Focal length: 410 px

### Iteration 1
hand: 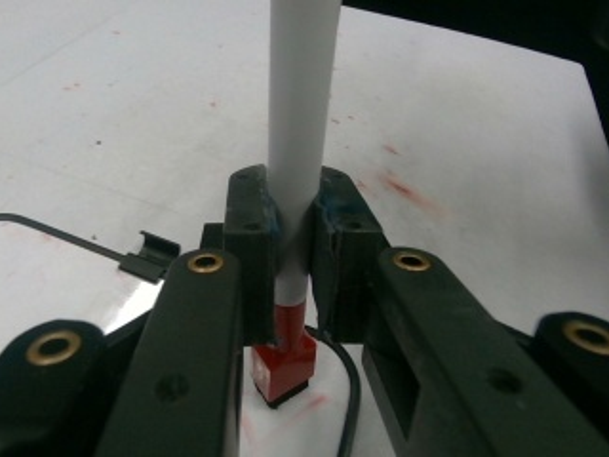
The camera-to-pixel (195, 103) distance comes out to 23.5 centimeters.

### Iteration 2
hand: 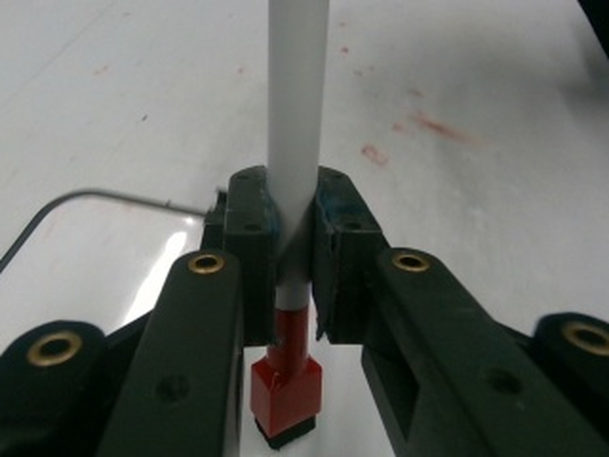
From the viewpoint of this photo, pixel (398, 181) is 19.8 centimeters away.
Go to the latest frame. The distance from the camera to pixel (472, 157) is 21.6 centimeters.

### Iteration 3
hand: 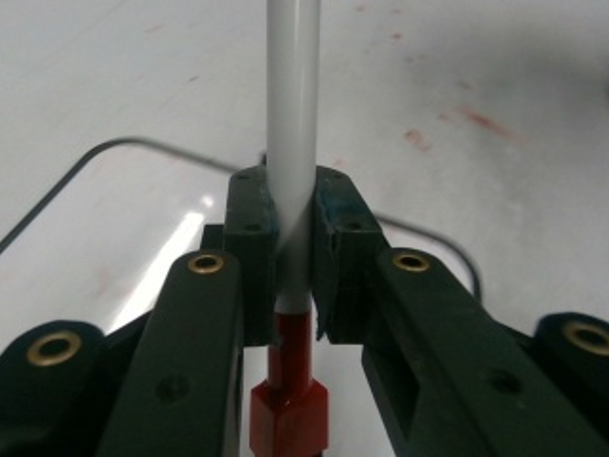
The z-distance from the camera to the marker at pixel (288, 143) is 7.5 centimeters.
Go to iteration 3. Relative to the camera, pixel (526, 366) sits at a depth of 5.2 centimeters.
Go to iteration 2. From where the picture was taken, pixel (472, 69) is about 27.4 centimeters away.
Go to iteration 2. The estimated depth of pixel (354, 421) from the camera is 12.4 centimeters.
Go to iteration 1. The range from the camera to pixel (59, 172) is 18.0 centimeters.
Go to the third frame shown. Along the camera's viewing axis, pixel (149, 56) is 22.0 centimeters out.
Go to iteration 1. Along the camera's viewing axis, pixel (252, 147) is 21.7 centimeters out.
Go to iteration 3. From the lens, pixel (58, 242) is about 13.7 centimeters away.
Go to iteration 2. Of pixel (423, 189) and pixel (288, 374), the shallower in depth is pixel (288, 374).
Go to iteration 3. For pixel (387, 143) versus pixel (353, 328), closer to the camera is pixel (353, 328).
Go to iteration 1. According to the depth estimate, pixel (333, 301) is 8.3 centimeters from the camera.
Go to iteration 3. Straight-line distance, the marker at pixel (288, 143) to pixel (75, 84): 17.4 centimeters.
